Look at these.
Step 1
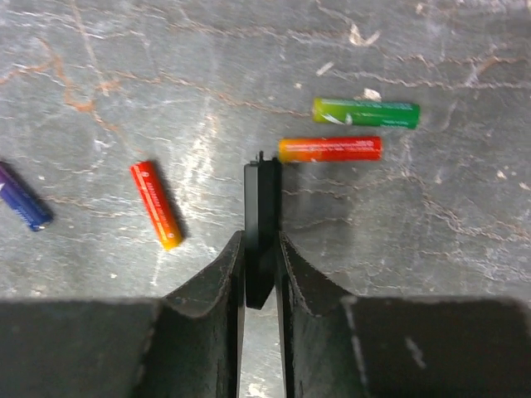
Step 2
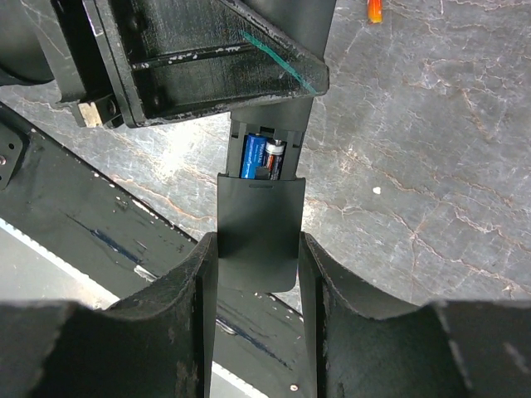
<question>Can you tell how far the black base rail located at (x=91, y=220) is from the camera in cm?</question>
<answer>34.2 centimetres.</answer>
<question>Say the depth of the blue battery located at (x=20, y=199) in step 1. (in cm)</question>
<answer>16.2 centimetres.</answer>
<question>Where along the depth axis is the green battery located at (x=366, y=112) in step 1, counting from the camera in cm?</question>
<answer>13.1 centimetres.</answer>
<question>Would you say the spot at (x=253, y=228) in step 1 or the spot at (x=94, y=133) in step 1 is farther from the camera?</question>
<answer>The spot at (x=94, y=133) in step 1.</answer>
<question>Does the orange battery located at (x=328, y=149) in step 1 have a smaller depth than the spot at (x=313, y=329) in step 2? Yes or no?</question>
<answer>No.</answer>
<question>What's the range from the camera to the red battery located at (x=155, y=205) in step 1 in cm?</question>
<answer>15.1 centimetres.</answer>
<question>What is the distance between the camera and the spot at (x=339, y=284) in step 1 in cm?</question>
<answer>15.5 centimetres.</answer>
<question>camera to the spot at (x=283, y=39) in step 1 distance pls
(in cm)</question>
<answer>13.9 centimetres.</answer>
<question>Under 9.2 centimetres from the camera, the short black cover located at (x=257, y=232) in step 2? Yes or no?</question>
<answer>No.</answer>
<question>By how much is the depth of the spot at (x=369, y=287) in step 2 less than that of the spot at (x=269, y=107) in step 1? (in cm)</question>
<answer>5.9 centimetres.</answer>
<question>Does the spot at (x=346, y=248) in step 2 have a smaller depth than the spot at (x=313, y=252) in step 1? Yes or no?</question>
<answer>No.</answer>
